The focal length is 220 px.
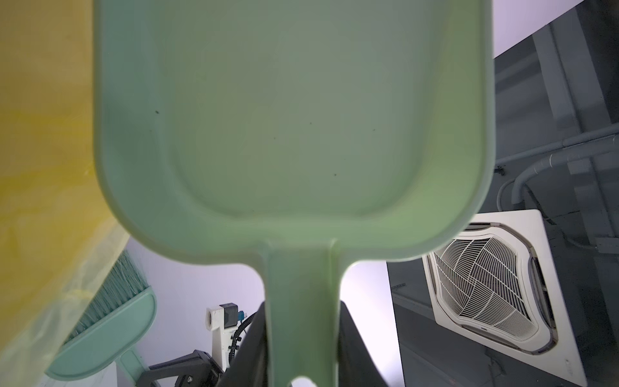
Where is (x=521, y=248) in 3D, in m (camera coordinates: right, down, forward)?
(1.347, 0.336, 1.345)

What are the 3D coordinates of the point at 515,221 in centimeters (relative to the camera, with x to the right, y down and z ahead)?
(132.8, 17.8, 136.6)

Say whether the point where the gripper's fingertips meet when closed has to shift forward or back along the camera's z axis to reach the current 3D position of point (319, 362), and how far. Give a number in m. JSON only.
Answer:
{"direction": "back", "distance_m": 0.022}

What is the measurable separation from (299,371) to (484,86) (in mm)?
112

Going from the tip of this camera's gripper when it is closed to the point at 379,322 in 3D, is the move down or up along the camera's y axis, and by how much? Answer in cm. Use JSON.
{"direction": "down", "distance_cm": 44.9}

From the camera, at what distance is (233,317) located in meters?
0.38

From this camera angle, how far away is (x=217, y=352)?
35.8 centimetres

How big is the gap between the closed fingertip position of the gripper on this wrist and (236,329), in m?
0.36

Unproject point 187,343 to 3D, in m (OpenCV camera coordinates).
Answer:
(-0.375, 0.460, 0.700)

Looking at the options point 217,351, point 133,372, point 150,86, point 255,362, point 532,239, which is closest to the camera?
point 255,362

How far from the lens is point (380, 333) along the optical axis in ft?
2.89

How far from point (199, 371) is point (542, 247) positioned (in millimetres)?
1804

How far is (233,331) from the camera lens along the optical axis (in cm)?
37.6

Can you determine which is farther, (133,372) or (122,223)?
(133,372)

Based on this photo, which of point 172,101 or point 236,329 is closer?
point 172,101

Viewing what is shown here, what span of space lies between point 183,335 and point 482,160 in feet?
2.91

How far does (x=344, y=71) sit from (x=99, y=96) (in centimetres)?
9.1

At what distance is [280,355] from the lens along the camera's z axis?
7.1 cm

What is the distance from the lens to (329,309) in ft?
0.24

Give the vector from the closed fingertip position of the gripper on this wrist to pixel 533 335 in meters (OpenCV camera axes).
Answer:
(1.419, 0.782, 1.249)

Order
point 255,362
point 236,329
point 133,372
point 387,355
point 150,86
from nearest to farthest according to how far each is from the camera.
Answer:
point 255,362, point 150,86, point 133,372, point 236,329, point 387,355

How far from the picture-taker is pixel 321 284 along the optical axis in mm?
74

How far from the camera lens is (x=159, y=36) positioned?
91mm

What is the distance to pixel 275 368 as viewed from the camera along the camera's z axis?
0.07 metres

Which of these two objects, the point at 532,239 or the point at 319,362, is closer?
the point at 319,362

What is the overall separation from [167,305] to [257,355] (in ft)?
2.65

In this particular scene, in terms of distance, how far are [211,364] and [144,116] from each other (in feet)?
1.27
